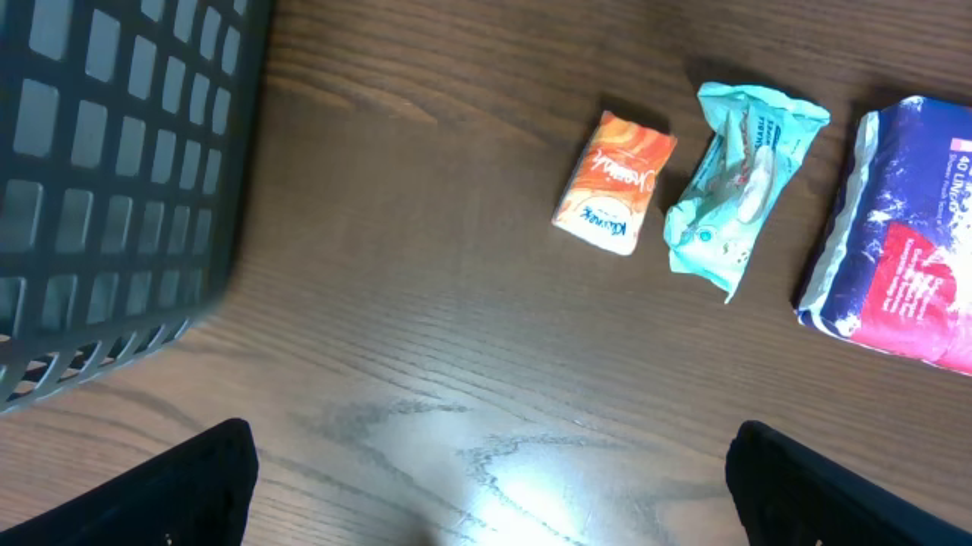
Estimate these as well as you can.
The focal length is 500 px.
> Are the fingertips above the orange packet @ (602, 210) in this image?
No
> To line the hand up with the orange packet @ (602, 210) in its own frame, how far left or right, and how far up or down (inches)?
right: 2.6, down: 0.8
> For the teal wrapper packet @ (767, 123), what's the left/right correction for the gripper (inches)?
right: 6.1
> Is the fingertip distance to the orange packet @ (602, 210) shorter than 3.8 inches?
No
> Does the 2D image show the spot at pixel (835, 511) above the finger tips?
No
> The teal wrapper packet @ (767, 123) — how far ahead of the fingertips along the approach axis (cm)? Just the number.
21.0
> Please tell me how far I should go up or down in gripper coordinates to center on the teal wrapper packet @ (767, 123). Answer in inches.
up: 1.1
